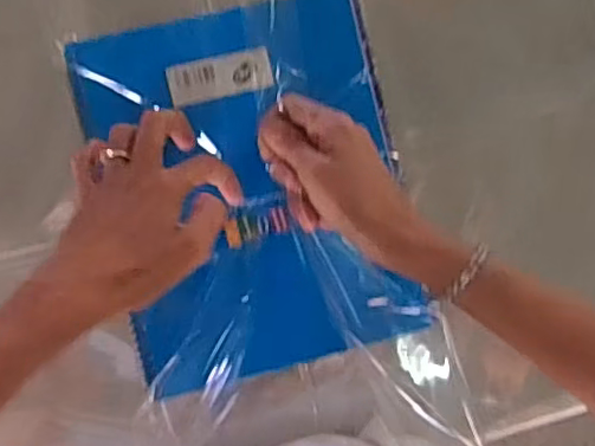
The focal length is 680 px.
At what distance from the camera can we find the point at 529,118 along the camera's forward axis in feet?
1.749

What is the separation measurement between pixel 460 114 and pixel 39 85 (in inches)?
12.79

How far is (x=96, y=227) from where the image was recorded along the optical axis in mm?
382

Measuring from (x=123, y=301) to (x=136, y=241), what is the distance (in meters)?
0.034

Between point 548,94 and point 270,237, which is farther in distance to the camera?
point 548,94

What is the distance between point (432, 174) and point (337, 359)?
0.162m

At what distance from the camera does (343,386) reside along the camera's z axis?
52.9cm

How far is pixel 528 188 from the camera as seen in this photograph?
0.531 metres

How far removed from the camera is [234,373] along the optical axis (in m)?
0.467

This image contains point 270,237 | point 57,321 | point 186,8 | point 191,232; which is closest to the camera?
point 57,321

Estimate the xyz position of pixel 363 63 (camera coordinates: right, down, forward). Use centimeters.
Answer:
(4.6, -11.3, 47.4)

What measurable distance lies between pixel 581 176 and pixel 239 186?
0.903 ft

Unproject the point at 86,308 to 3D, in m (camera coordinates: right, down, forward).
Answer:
(-0.111, 0.045, 0.357)

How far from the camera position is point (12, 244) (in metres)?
0.512

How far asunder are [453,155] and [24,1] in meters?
0.346

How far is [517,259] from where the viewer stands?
0.530 meters

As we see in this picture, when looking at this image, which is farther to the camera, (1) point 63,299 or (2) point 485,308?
(2) point 485,308

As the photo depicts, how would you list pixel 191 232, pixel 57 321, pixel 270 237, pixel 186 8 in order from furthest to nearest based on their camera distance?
pixel 186 8 → pixel 270 237 → pixel 191 232 → pixel 57 321

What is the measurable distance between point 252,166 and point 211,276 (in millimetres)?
80

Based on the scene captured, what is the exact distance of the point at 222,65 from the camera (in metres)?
0.463

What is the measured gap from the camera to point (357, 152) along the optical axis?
41.9 cm

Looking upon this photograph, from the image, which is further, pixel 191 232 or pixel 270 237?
pixel 270 237

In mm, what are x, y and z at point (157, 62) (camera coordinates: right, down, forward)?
(-98, -112, 466)
